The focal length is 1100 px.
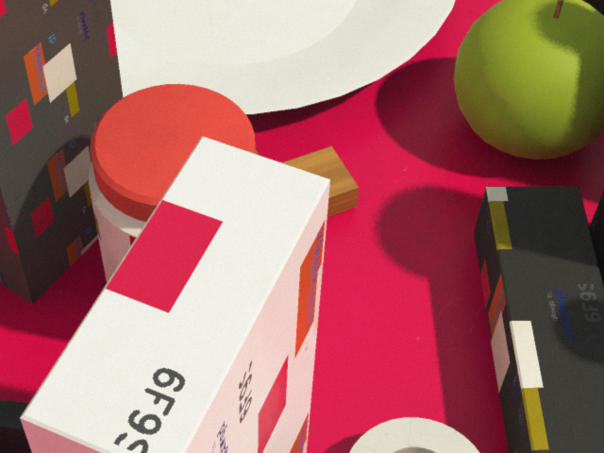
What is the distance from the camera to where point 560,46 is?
499 mm

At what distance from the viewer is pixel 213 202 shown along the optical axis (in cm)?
30.0

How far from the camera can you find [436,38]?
23.87 inches

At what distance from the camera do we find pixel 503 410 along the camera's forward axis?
0.46m

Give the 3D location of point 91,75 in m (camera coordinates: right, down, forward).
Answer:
(-0.085, -0.061, 0.444)

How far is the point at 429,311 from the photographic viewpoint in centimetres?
49.6

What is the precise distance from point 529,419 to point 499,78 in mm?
163

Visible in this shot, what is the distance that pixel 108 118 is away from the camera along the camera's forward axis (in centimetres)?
41.6

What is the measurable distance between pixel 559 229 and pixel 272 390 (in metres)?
0.20

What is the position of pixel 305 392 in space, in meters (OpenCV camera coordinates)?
(0.001, 0.058, 0.388)

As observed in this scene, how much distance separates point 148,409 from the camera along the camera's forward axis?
0.26 m

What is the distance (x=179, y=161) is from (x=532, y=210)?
16.9cm

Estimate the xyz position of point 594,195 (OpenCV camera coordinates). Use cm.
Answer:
(14.2, -1.5, 54.1)

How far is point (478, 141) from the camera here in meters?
0.56

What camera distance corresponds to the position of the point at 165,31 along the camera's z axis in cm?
59.7
